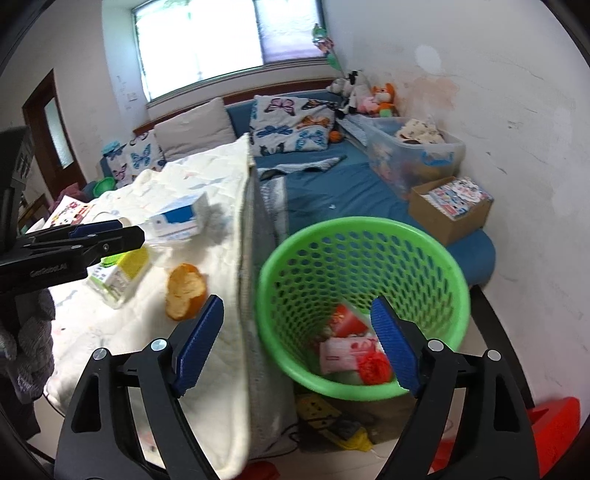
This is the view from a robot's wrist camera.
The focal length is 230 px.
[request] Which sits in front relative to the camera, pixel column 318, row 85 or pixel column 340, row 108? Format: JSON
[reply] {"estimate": "pixel column 340, row 108"}
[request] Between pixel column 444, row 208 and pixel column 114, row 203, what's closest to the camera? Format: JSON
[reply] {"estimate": "pixel column 114, row 203"}
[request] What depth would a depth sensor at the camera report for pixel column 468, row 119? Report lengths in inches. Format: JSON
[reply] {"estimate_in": 23.0}
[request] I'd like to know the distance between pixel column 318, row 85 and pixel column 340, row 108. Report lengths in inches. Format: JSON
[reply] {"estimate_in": 19.1}
